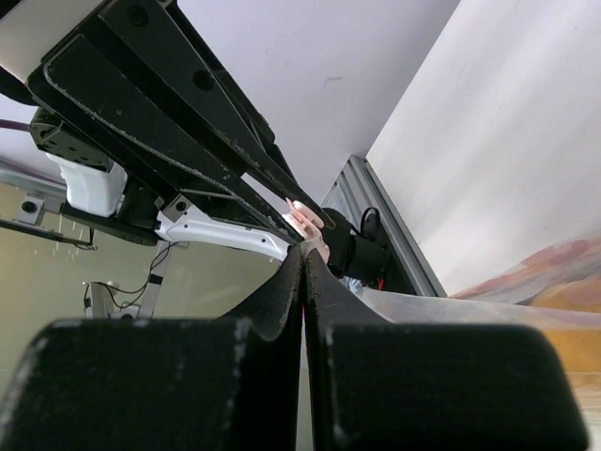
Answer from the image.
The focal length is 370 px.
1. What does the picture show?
A wrist-camera view of black gripper fingers near clear plastic on a white surface, with another robot arm's gripper close by.
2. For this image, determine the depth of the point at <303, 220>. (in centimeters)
roughly 15.7cm
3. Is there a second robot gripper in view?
Yes, at the upper left.
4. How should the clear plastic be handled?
Grip the edge gently, without tearing.
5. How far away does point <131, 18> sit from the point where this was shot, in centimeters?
roughly 15.5cm
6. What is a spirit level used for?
It checks whether a surface is level or upright.
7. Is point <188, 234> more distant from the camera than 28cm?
yes
